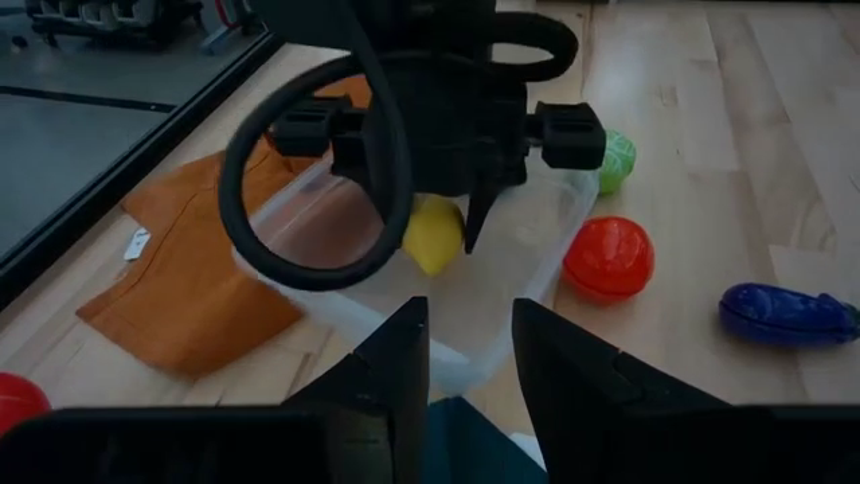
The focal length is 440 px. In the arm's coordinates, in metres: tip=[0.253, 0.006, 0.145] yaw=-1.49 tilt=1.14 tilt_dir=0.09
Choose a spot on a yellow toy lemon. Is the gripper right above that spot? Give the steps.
Yellow toy lemon: at (434, 230)
Spot straight below the gripper: below the picture
Gap right in the picture ≈ -0.012 m
Gap up in the picture ≈ 0.143 m
Picture right, in the arm's axes = (cos(yaw), sin(yaw)) = (cos(-1.49), sin(-1.49)) = (0.081, -0.997)
Picture up, in the arm's axes = (-sin(yaw), cos(yaw)) = (0.997, 0.081)
Move = gap right × picture right + gap up × picture up = -0.012 × (0.081, -0.997) + 0.143 × (0.997, 0.081) = (0.142, 0.024) m
New position = tip + move = (0.253, 0.006) + (0.142, 0.024) = (0.395, 0.030) m
Length of the move = √(0.142² + 0.024²) = 0.144 m
Lined up (within 0.02 m)? 0.144 ≥ 0.02, so no
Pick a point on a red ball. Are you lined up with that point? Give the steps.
Red ball: at (608, 270)
Spot straight below the gripper: below the picture
Gap right in the picture ≈ 0.090 m
Gap up in the picture ≈ 0.109 m
Picture right, in the arm's axes = (cos(yaw), sin(yaw)) = (cos(-1.49), sin(-1.49)) = (0.081, -0.997)
Picture up, in the arm's axes = (-sin(yaw), cos(yaw)) = (0.997, 0.081)
Move = gap right × picture right + gap up × picture up = 0.090 × (0.081, -0.997) + 0.109 × (0.997, 0.081) = (0.116, -0.081) m
New position = tip + move = (0.253, 0.006) + (0.116, -0.081) = (0.369, -0.075) m
Length of the move = √(0.116² + (-0.081)²) = 0.141 m
Lined up (within 0.02 m)? 0.141 ≥ 0.02, so no
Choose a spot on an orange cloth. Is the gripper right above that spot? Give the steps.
Orange cloth: at (186, 311)
Spot straight below the gripper: below the picture
Gap right in the picture ≈ -0.182 m
Gap up in the picture ≈ 0.113 m
Picture right, in the arm's axes = (cos(yaw), sin(yaw)) = (cos(-1.49), sin(-1.49)) = (0.081, -0.997)
Picture up, in the arm's axes = (-sin(yaw), cos(yaw)) = (0.997, 0.081)
Move = gap right × picture right + gap up × picture up = -0.182 × (0.081, -0.997) + 0.113 × (0.997, 0.081) = (0.098, 0.191) m
New position = tip + move = (0.253, 0.006) + (0.098, 0.191) = (0.351, 0.197) m
Length of the move = √(0.098² + 0.191²) = 0.215 m
Lined up (within 0.02 m)? 0.215 ≥ 0.02, so no
